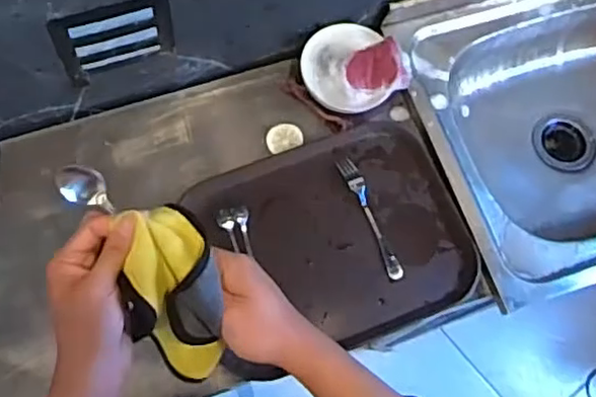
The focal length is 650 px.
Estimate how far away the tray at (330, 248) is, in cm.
95.7
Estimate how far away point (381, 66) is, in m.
0.985
